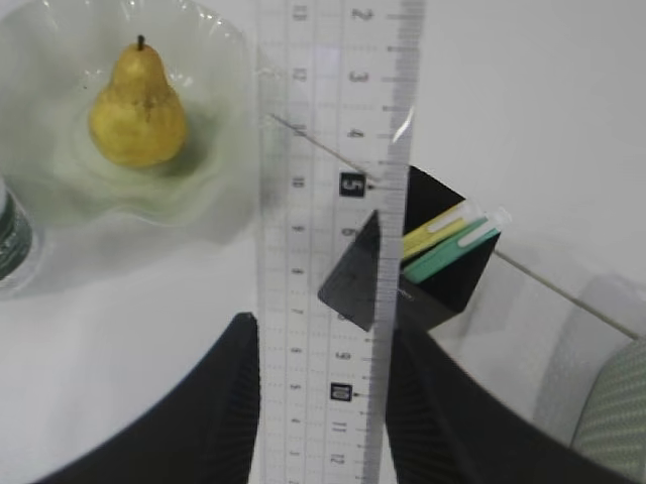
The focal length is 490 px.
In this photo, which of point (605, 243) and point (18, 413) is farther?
point (605, 243)

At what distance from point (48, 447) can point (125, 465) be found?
0.939ft

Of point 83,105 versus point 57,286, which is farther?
point 83,105

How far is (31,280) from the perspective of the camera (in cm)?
33.3

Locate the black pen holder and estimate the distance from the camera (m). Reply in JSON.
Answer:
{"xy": [459, 283], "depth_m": 0.310}

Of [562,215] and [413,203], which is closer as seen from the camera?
[413,203]

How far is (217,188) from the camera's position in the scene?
1.240 ft

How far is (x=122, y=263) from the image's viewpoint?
35.2 centimetres

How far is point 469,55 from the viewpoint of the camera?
0.529m

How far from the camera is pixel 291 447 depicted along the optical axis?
0.427 ft

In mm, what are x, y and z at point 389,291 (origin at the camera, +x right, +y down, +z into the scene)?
(15, 16, 112)

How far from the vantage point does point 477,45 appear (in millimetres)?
539

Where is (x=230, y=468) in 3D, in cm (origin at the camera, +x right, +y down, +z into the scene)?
(-1.6, 4.1, 8.3)

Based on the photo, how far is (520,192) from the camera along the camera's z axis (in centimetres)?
45.8

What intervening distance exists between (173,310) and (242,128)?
0.484 feet

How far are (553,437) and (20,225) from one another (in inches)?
15.13

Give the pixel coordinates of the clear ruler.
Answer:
(333, 121)

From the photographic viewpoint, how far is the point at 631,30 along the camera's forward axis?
0.611 meters

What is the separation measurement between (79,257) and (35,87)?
0.137 meters
